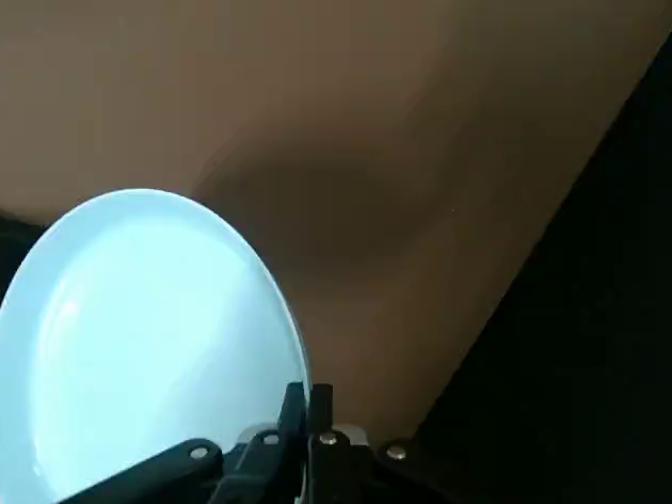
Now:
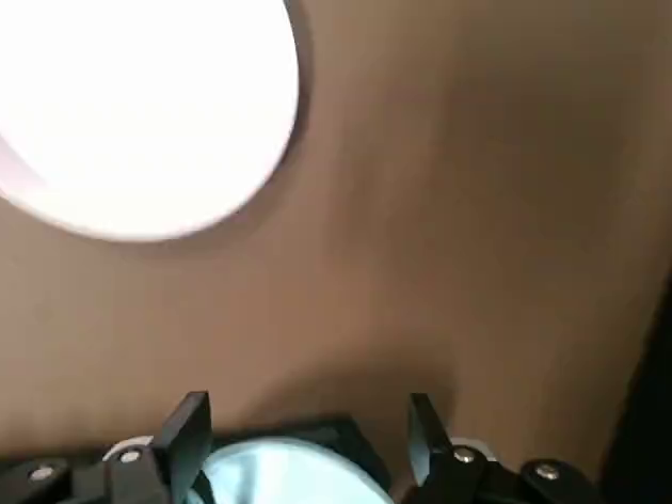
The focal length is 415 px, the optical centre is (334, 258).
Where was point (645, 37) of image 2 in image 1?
out of view
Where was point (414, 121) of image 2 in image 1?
out of view
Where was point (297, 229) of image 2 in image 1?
[145, 17]
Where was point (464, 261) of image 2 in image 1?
[333, 138]
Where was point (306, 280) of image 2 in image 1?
[148, 84]
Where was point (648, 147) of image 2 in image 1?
[547, 100]
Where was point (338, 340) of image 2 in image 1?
[175, 169]
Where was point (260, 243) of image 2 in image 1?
[97, 15]
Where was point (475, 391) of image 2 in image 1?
[319, 285]
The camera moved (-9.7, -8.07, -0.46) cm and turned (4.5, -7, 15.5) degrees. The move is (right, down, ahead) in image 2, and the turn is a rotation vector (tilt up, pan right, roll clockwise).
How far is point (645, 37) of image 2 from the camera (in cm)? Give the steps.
Same point in image 1: out of view, so can't triangulate
Depth ≈ 38.2 cm
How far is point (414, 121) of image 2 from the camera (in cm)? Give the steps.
Same point in image 1: out of view, so can't triangulate
Depth ≈ 31.0 cm
